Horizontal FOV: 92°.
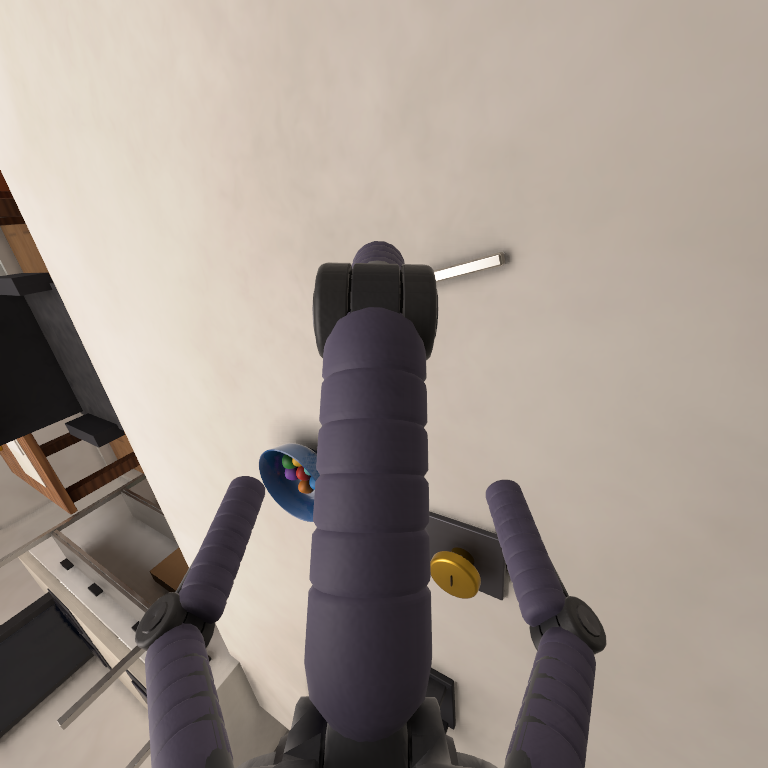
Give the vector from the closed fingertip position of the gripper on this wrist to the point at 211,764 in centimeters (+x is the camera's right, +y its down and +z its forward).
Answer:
(-3.0, 5.6, -6.1)

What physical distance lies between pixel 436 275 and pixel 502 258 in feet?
0.182

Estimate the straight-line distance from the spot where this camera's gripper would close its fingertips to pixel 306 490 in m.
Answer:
0.438

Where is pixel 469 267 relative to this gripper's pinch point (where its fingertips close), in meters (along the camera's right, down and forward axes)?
(0.071, -0.110, 0.167)

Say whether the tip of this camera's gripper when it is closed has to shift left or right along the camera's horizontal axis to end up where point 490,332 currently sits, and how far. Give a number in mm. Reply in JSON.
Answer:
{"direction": "right", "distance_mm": 95}

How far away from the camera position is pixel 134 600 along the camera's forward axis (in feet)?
4.324

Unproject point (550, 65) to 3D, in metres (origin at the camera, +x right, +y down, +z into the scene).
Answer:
(0.103, -0.198, 0.231)

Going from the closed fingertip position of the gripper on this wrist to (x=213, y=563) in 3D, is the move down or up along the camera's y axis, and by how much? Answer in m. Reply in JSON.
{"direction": "down", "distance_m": 0.038}

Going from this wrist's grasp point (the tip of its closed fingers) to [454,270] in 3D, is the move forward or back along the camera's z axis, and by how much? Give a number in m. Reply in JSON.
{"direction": "forward", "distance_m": 0.174}

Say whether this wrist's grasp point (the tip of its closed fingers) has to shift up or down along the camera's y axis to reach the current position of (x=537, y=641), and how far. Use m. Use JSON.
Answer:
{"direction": "down", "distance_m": 0.058}

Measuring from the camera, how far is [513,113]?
25.0 cm

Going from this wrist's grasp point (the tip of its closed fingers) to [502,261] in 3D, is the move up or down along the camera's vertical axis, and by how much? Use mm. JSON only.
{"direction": "up", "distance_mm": 111}

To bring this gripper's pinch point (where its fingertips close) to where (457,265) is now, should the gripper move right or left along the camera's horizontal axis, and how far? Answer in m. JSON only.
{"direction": "right", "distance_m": 0.063}

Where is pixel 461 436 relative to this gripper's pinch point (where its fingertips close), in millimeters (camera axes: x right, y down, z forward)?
(83, 38, 254)

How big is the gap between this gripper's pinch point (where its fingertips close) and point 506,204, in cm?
22.7

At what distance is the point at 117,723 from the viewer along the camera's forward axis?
5.343 feet

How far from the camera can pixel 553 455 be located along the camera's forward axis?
1.119 ft

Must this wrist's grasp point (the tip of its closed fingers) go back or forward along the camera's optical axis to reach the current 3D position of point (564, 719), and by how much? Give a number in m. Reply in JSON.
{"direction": "back", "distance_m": 0.053}
